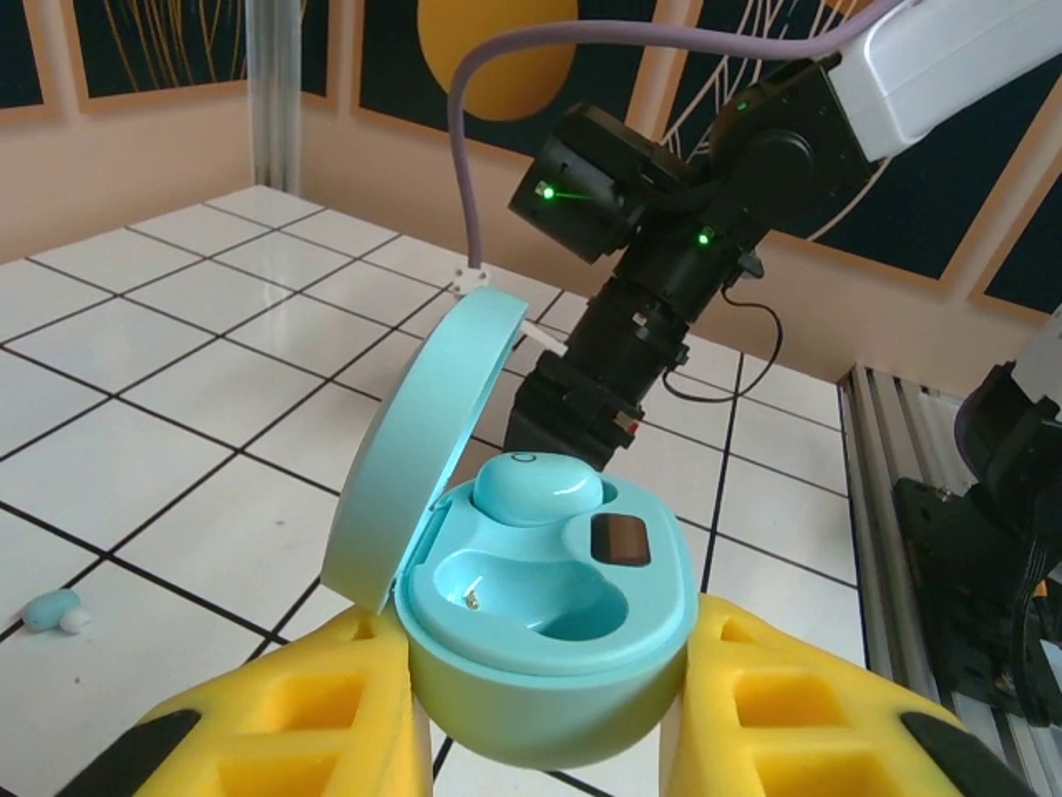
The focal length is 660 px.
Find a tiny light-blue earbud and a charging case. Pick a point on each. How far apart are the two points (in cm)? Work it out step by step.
Tiny light-blue earbud: at (521, 488), depth ~ 9.9 cm
Charging case: at (540, 580), depth ~ 8.8 cm
Offset across the image ~ 1.1 cm
Depth offset = 9.9 - 8.8 = 1.1 cm
Straight-line distance = sqrt(offset across the image**2 + depth offset**2) = sqrt(1.1**2 + 1.1**2) = 1.6 cm
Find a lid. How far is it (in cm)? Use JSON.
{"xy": [422, 427], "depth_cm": 7.1}
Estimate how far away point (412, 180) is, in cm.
78.4
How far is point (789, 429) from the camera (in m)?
0.575
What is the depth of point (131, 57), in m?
0.600
